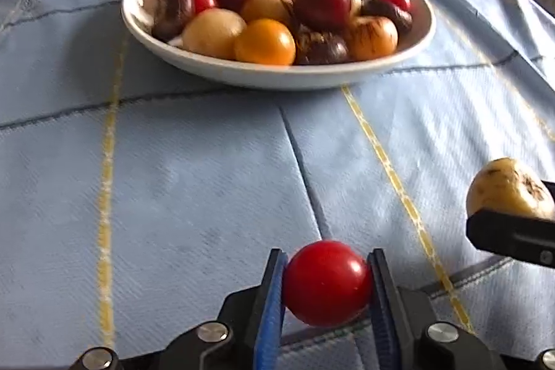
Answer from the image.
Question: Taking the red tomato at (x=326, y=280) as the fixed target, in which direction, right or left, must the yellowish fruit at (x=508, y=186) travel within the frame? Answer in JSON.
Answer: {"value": "left"}

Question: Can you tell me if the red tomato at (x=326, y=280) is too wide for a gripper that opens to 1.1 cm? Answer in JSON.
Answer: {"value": true}

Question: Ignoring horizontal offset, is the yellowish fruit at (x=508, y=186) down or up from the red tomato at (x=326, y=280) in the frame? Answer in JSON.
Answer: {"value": "up"}

